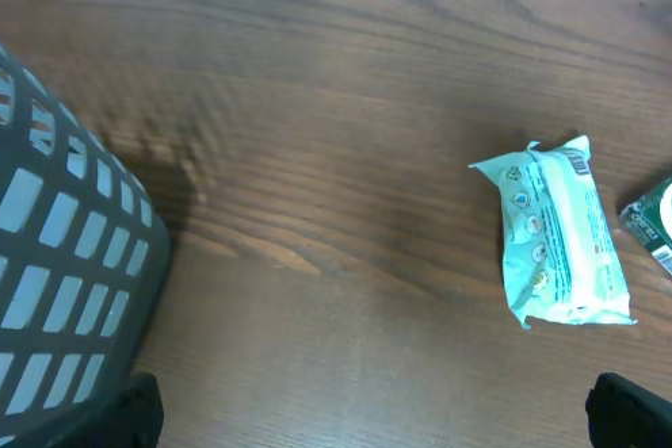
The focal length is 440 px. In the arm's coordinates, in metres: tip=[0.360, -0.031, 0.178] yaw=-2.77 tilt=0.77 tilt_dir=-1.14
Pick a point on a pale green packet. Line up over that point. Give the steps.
Pale green packet: at (565, 286)
Spot straight below the gripper: (388, 391)
Error right in the image ≈ 0.101 m
Error up in the image ≈ 0.057 m
Image right, in the arm's axes = (cos(yaw), sin(yaw)) = (cos(-2.77), sin(-2.77)) = (-0.932, -0.363)
Image up, in the arm's axes = (-sin(yaw), cos(yaw)) = (0.363, -0.932)
Move = error right · image right + error up · image up = 0.101 · (-0.932, -0.363) + 0.057 · (0.363, -0.932) = (-0.073, -0.090) m
New position = tip + move = (0.360, -0.031) + (-0.073, -0.090) = (0.287, -0.121) m
Distance to move = √((-0.073)² + (-0.090)²) = 0.116 m
Already lined up (within 0.02 m)? 0.116 ≥ 0.02, so no
